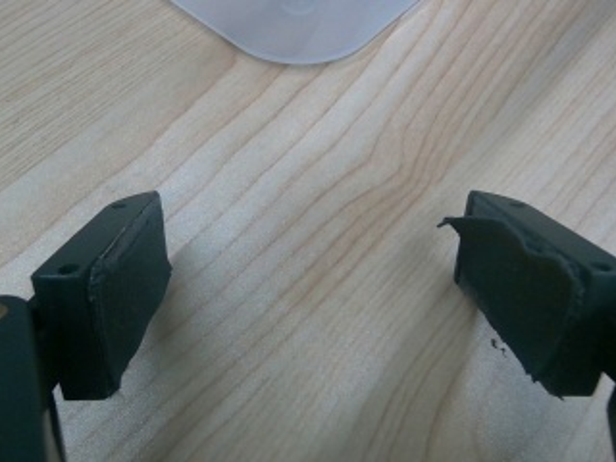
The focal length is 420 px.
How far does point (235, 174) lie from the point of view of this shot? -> The depth is 11.6 cm.
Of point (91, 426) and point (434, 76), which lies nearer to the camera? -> Point (91, 426).
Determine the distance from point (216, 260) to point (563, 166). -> Roughly 10.1 cm in a straight line.
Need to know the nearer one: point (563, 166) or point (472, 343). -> Point (472, 343) is closer to the camera.
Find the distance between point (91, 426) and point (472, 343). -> I get 8.8 cm.
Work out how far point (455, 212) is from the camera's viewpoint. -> Close to 11.5 cm.
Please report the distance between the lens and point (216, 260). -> Its depth is about 10.5 cm.
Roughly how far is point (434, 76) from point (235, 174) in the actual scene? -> Just about 7.1 cm.
